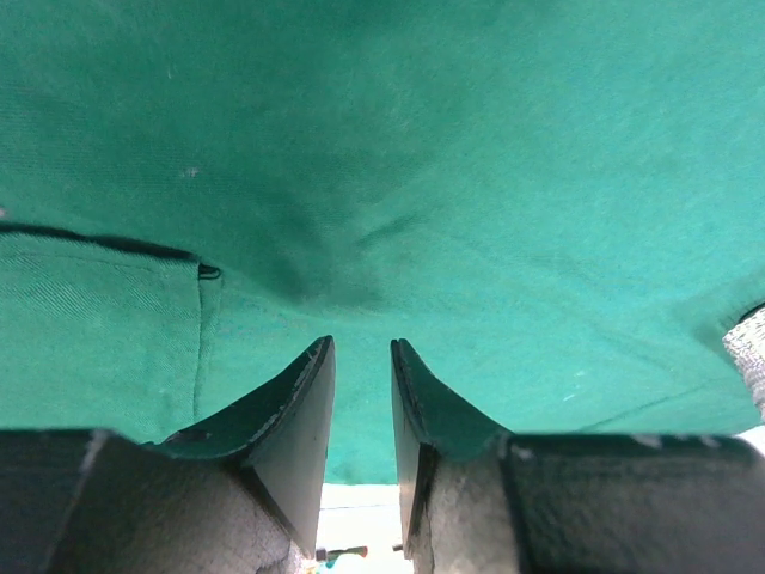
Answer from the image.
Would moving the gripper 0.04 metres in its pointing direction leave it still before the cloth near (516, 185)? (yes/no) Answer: no
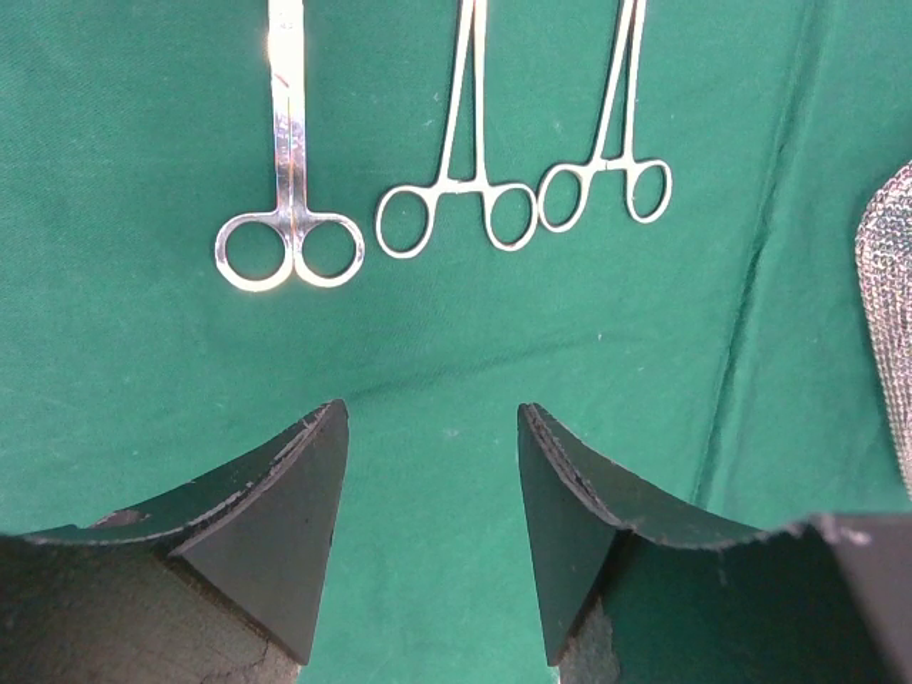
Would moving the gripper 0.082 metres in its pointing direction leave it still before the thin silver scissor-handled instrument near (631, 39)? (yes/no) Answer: yes
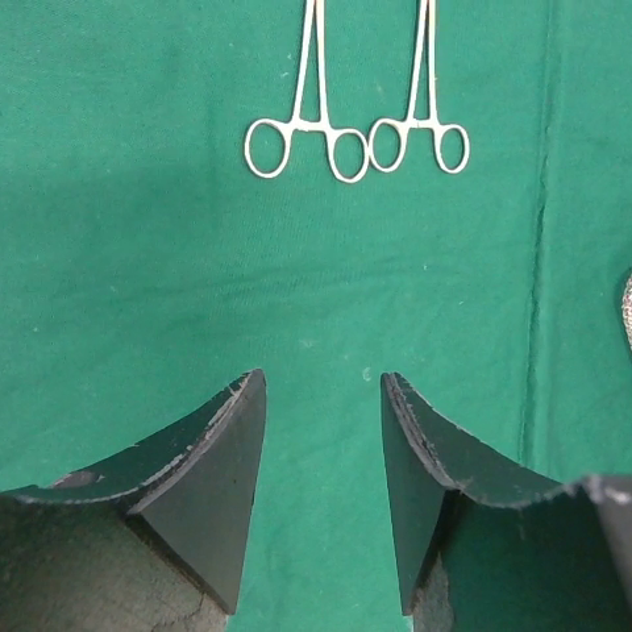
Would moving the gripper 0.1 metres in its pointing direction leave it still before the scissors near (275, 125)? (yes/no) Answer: yes
